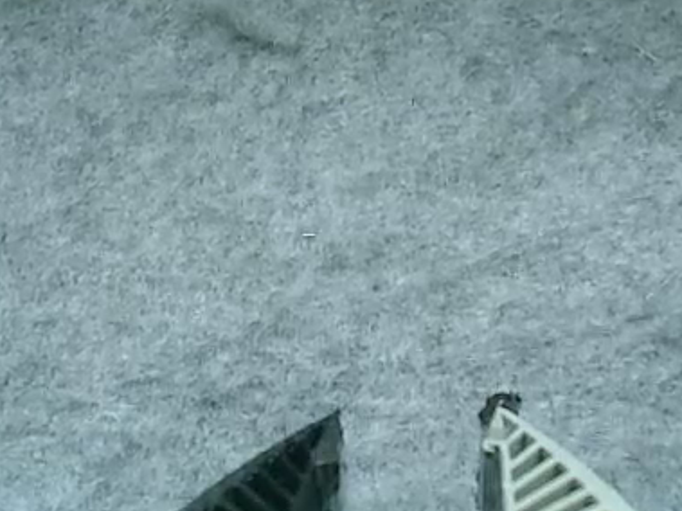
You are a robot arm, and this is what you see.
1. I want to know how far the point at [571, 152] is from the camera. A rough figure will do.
That's 21 cm.
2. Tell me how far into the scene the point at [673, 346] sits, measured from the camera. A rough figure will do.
It's roughly 18 cm from the lens.
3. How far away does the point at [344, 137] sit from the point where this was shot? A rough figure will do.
I'd estimate 22 cm.
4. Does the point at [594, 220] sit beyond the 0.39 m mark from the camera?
no
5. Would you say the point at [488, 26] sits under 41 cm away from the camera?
yes
